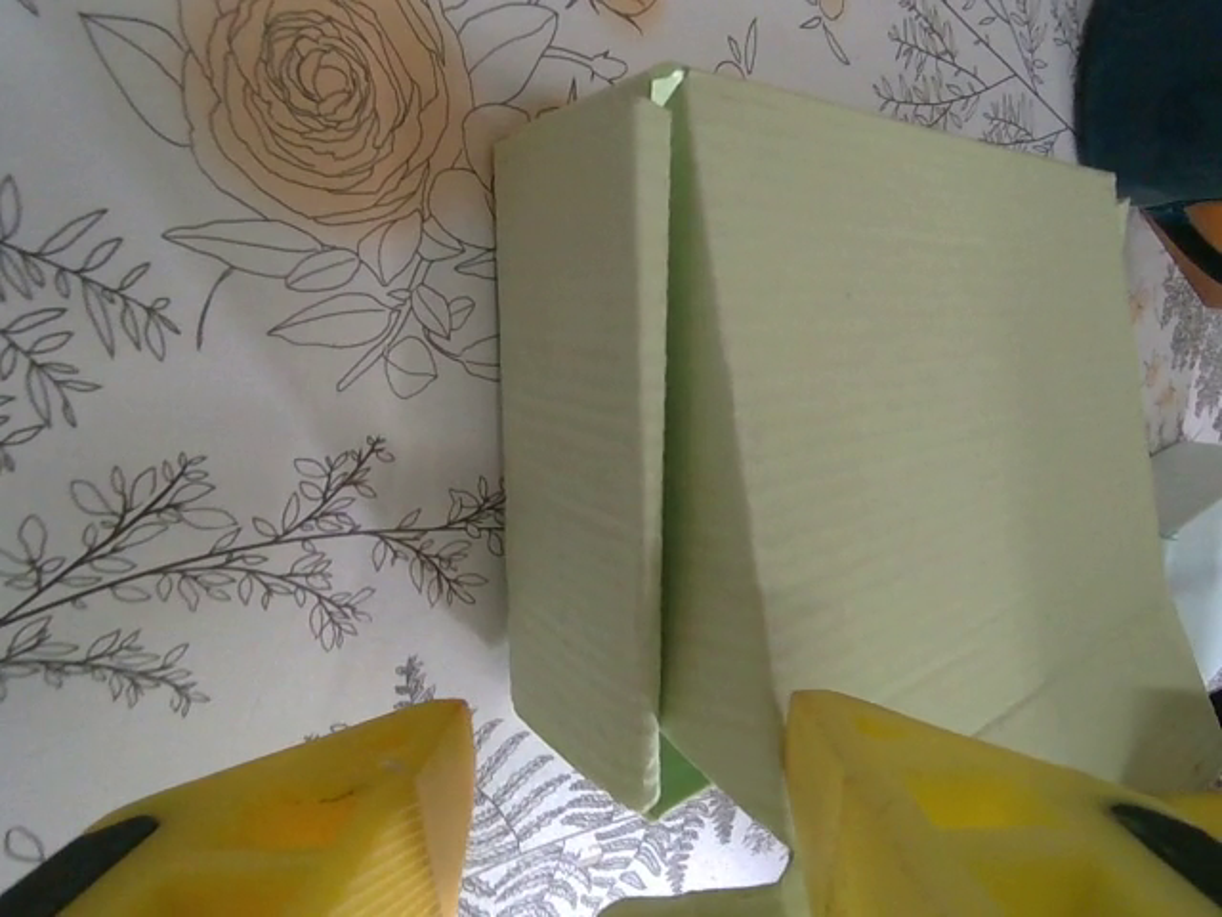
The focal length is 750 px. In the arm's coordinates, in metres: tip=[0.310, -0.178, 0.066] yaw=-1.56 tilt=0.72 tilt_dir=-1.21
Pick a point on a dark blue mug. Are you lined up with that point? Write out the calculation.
Dark blue mug: pixel (1148, 86)
Spot straight below the gripper: (444, 605)
Error right in the picture: about 0.221 m
Error up in the picture: about 0.112 m
Picture right, in the arm's axes = (cos(yaw), sin(yaw)) = (cos(-1.56), sin(-1.56)) = (0.011, -1.000)
Picture up, in the arm's axes = (-sin(yaw), cos(yaw)) = (1.000, 0.011)
Move = error right * picture right + error up * picture up = 0.221 * (0.011, -1.000) + 0.112 * (1.000, 0.011) = (0.114, -0.220) m
New position = tip + move = (0.310, -0.178) + (0.114, -0.220) = (0.424, -0.398) m
Length of the move = sqrt(0.114^2 + (-0.220)^2) = 0.248 m
Lined up (within 0.02 m)? 0.248 >= 0.02, so no
